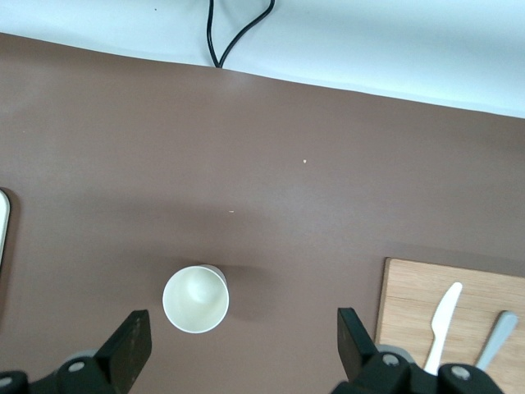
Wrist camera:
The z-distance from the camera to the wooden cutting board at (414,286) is 0.435m.
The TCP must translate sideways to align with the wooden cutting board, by 0.221m right.
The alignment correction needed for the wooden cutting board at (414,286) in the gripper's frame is 0.221m right and 0.093m down.
